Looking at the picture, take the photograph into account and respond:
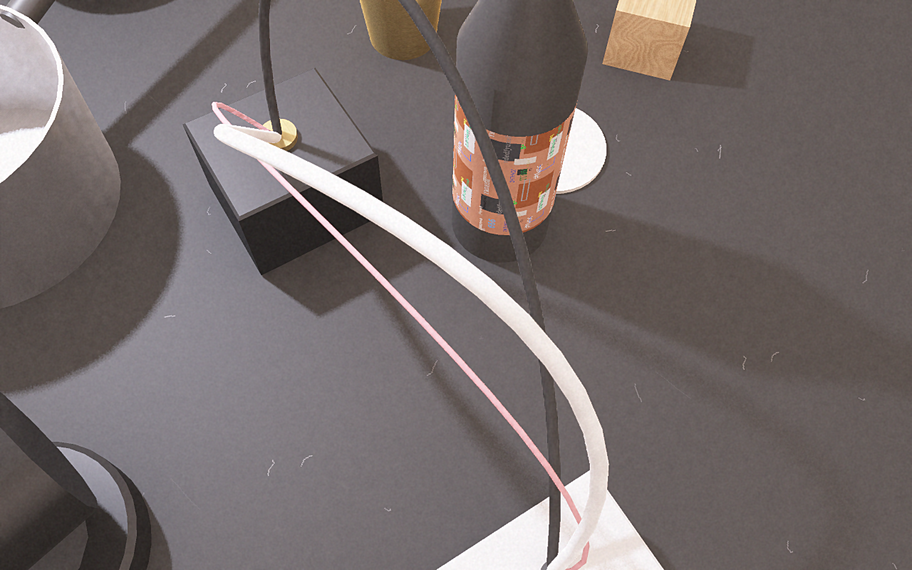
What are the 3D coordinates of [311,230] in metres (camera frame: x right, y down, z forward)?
(-0.106, -0.040, 0.572)

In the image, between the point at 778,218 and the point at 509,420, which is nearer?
the point at 509,420

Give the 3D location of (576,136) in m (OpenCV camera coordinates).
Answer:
(0.100, -0.124, 0.648)

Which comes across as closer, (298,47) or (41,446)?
(41,446)

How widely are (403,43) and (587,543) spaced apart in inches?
17.74

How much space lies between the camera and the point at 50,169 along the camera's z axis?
0.513 metres

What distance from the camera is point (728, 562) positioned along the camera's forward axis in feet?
1.615

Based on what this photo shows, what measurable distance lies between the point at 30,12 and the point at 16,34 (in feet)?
0.085

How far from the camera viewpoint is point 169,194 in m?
0.617

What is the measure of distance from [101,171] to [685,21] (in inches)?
18.65

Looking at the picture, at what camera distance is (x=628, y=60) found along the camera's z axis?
2.229 ft

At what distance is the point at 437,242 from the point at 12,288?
0.420 meters

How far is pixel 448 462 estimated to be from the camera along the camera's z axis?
0.519 m

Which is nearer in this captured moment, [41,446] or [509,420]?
[509,420]

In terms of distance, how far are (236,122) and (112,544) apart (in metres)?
0.289

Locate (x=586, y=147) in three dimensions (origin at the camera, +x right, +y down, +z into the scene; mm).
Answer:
(108, -114, 642)

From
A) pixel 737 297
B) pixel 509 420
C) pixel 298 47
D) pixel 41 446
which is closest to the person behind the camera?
pixel 509 420

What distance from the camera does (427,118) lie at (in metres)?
0.659

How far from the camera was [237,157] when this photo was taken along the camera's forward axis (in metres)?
0.538

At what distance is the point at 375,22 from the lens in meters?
0.654

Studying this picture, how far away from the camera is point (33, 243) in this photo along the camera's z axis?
0.534 meters

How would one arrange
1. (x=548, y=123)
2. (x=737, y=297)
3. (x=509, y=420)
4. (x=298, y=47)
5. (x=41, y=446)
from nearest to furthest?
1. (x=509, y=420)
2. (x=41, y=446)
3. (x=548, y=123)
4. (x=737, y=297)
5. (x=298, y=47)
